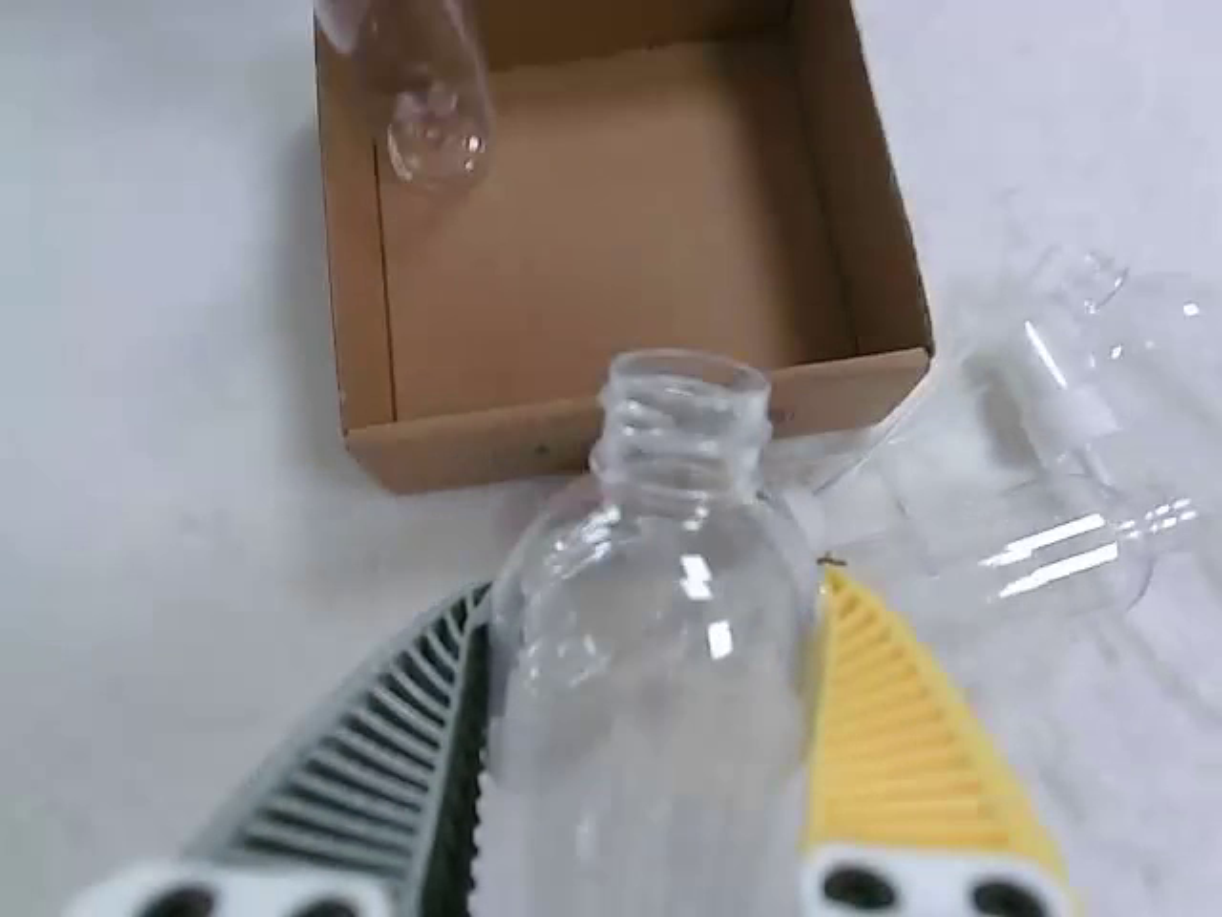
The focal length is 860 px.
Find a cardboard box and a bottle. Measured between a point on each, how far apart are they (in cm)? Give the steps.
Cardboard box: at (690, 186), depth ≈ 30.2 cm
Bottle: at (694, 711), depth ≈ 12.1 cm
Offset in the image plane ≈ 13.2 cm
Depth offset = 30.2 - 12.1 = 18.1 cm
Total distance = sqrt(offset in the image plane^2 + depth offset^2) = sqrt(13.2^2 + 18.1^2) = 22.4 cm
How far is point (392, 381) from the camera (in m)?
0.280
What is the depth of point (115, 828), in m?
0.243
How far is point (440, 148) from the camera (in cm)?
28.9
